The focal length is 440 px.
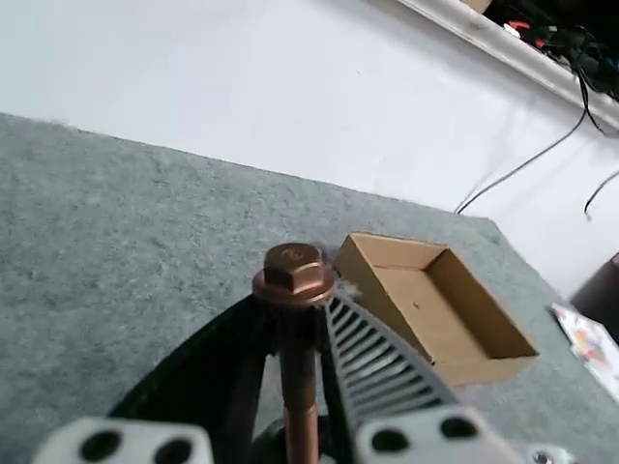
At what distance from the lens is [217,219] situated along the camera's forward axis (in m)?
0.419

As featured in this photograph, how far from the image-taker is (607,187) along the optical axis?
855 millimetres

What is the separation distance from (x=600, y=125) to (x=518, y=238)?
0.828 feet

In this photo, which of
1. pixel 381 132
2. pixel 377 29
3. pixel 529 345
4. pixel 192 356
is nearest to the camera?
pixel 192 356

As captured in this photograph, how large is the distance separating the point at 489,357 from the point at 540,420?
6.9 cm

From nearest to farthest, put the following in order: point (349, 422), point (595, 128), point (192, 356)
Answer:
point (349, 422) → point (192, 356) → point (595, 128)

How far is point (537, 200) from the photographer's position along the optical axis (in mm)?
804

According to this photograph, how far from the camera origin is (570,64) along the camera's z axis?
23.41 inches

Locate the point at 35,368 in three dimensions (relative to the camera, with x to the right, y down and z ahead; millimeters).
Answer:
(-149, 74, 238)

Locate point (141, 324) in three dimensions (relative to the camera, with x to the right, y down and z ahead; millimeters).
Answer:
(-111, 61, 290)

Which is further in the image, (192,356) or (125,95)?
(125,95)

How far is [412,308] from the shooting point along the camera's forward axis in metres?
0.447

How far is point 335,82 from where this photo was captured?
0.504 m

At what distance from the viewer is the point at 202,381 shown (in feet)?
0.297

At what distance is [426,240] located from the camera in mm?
600

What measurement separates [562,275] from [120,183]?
101.3 centimetres

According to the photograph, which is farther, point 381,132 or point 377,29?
point 381,132

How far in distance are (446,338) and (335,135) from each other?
277 millimetres

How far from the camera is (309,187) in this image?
565 millimetres

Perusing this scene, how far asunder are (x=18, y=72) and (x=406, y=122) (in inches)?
17.02

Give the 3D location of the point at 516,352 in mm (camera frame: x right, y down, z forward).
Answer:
(201, 116, 423)

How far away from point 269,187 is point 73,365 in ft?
1.015

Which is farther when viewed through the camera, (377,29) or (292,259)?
(377,29)
